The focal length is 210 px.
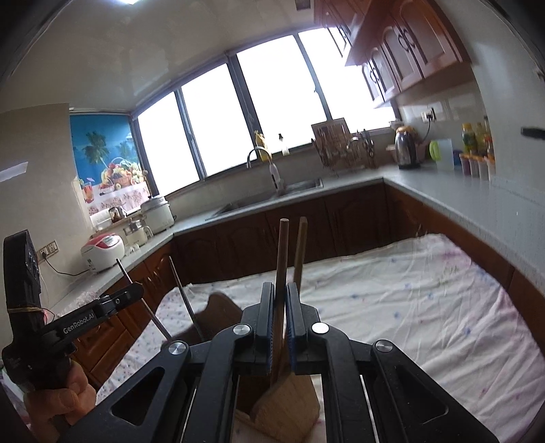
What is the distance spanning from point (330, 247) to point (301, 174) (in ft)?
2.381

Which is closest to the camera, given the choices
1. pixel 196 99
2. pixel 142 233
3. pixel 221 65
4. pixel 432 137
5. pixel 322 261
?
pixel 322 261

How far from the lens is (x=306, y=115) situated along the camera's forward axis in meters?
1.627

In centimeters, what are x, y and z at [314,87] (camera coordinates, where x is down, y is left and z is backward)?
(-129.7, -33.4, -151.3)

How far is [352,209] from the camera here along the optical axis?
1136 millimetres

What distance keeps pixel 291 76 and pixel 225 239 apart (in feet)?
5.030

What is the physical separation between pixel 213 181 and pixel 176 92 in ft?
3.661

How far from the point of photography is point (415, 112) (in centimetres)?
117.1

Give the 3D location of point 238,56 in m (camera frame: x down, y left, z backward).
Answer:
(-1.718, 0.369, -1.469)

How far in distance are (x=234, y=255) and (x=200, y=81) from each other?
1779 millimetres

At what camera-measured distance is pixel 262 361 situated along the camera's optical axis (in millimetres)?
66

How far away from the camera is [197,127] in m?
1.818

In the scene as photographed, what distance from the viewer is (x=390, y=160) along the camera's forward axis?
4.488ft

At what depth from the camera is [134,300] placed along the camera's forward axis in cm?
17.4

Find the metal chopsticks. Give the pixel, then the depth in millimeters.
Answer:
[184,296], 228 millimeters

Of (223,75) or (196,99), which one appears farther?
(196,99)

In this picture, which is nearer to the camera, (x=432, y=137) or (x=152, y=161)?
(x=432, y=137)

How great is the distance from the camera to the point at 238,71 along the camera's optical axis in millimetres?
1528
